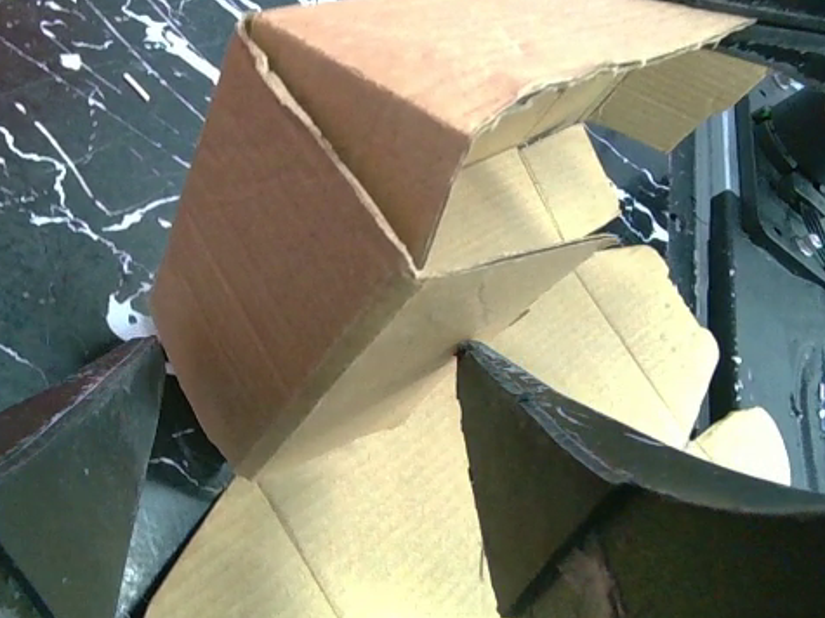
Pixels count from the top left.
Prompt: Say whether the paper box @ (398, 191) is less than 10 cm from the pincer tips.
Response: yes

